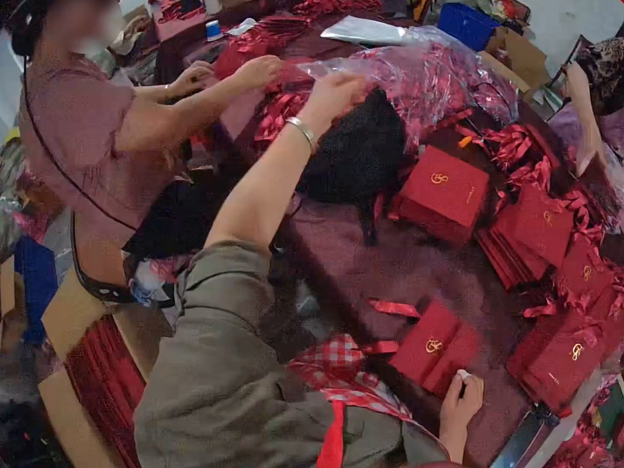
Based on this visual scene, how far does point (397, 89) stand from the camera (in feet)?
1.679

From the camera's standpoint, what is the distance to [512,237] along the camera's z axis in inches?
16.63

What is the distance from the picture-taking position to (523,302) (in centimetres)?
38.7

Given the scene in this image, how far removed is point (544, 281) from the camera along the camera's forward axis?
0.381m

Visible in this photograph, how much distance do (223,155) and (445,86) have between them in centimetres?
59.8

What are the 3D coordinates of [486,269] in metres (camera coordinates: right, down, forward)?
(0.340, 0.067, 0.436)

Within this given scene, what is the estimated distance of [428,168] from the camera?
0.456m

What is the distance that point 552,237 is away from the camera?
1.276 feet

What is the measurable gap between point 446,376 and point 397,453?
0.264 meters

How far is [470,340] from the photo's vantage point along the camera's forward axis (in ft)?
1.274

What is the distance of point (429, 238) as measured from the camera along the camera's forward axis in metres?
0.464

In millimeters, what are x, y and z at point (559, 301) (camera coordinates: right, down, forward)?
(503, 132, 351)

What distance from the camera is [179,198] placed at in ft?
1.962

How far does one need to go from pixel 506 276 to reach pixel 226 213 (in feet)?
1.661

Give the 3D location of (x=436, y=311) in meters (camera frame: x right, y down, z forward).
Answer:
(0.220, 0.136, 0.419)
